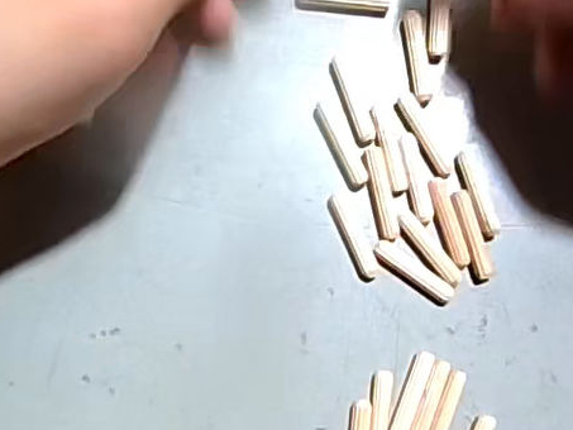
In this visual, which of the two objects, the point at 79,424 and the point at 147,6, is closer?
the point at 147,6

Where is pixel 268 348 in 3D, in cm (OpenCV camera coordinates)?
(-0.6, 4.3, 22.8)

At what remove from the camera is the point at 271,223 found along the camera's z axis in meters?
0.233

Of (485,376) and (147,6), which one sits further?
(485,376)

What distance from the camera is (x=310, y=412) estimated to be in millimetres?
226

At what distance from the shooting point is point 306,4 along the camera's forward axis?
0.244m

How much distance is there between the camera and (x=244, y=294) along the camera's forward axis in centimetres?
23.0

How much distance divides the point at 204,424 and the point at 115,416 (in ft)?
0.091

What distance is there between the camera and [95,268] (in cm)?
22.8

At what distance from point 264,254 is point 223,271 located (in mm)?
14

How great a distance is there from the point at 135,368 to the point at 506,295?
122 mm

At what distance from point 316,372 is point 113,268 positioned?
0.237 ft

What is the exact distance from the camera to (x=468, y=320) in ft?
0.756

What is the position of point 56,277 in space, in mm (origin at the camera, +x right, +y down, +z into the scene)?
(-72, 20, 228)

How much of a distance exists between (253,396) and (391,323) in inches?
1.98

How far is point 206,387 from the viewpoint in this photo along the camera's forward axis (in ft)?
0.741

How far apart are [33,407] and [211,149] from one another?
99 millimetres

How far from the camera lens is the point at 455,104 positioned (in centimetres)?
24.0

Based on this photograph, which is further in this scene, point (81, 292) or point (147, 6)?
point (81, 292)

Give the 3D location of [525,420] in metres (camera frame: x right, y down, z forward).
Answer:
(0.079, 0.068, 0.227)

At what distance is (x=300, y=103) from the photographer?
0.238 metres
